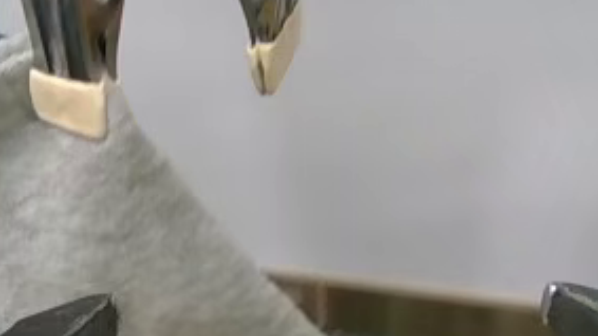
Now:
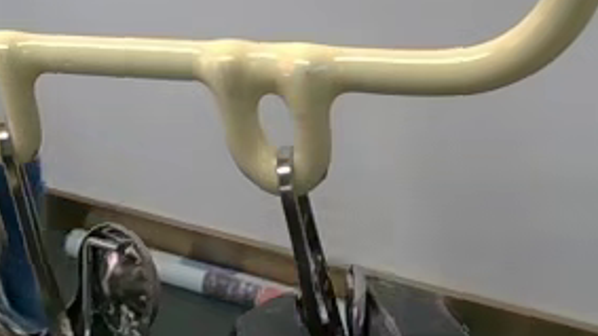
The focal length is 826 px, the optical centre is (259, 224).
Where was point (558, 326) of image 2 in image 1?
[430, 300]
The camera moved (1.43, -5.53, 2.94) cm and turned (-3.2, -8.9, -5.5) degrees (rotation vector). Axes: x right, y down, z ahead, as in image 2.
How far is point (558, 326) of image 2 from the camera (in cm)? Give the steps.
Match in image 1: (430, 300)
Lens distortion: small
With the camera's turn undone = (430, 300) rotated by (3.2, 8.9, 5.5) degrees = (562, 279)
Disparity in y = 279 - 326 = -47 px
Pixels from centre = 279 - 224 = 55 px
Depth = (focal length * move down - pixels from centre * move ahead) / disparity = (826 * (-5.53) - 55 * 2.94) / (-47) = (-4567.78 - 161.7) / (-47) = -4729.48 / (-47) = 100.6 cm
